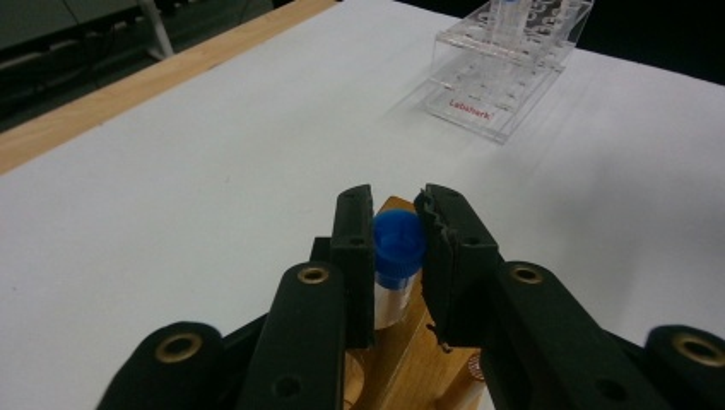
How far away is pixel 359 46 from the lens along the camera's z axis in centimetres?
43.3

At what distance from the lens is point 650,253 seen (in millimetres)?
239

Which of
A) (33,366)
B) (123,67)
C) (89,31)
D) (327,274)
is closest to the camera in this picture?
(327,274)

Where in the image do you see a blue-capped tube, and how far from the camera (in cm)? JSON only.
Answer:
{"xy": [395, 257], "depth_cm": 8.7}

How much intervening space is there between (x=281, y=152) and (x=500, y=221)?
0.583ft

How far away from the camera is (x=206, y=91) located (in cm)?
36.9

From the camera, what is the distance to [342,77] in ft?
1.266

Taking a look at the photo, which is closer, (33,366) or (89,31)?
(33,366)

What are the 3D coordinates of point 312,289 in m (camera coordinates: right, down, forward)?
(-0.009, 0.015, 0.066)

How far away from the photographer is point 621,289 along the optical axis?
0.222 metres

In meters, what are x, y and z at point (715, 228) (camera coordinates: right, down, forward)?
(0.242, 0.015, 0.253)

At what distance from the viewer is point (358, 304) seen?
7.9 centimetres

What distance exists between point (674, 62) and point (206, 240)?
2.894 ft

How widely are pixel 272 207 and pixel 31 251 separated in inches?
6.13

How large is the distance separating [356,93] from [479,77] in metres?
0.116

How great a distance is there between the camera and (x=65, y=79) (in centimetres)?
153.6

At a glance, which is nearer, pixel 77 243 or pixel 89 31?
pixel 77 243

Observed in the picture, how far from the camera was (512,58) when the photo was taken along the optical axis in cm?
27.4
